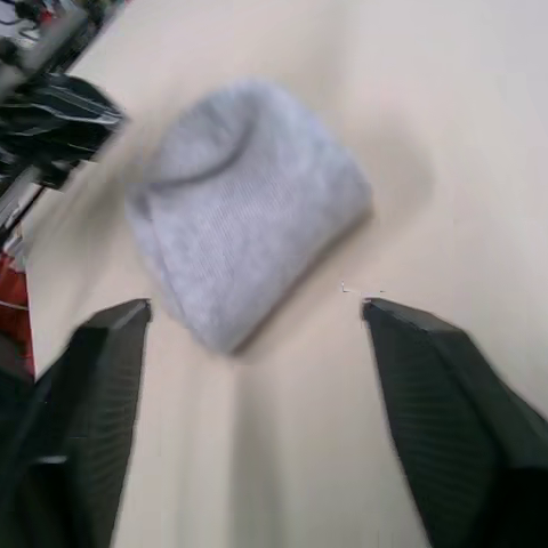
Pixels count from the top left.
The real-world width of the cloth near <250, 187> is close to 8 cm.
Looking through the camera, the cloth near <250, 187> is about 17 cm away.
